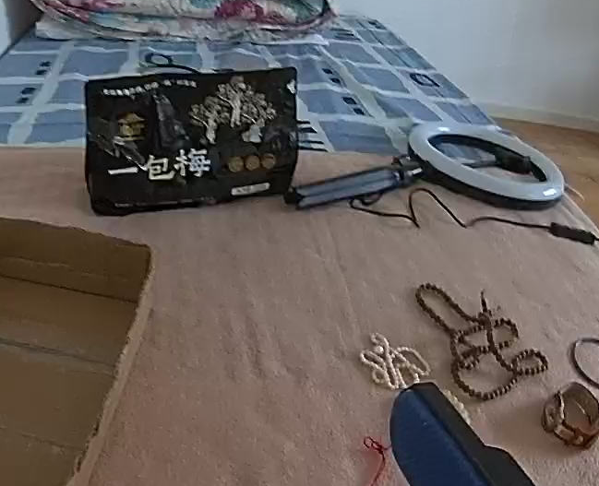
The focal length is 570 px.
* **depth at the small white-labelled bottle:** Can't see any small white-labelled bottle.
* **the spot at pixel <208, 411> distance from the black snack bag at <192, 141>:** 30.6 cm.
